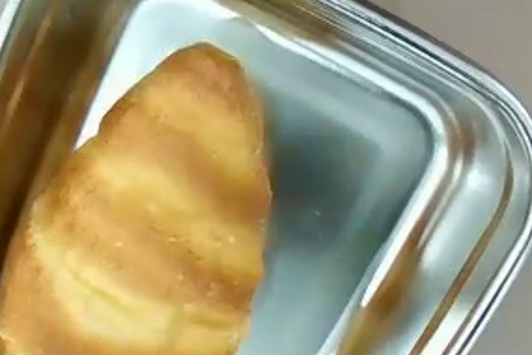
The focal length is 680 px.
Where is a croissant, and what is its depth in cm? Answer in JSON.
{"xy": [135, 256], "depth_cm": 16.4}
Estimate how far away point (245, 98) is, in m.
0.170
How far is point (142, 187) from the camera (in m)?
0.164
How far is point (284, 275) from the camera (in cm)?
20.5
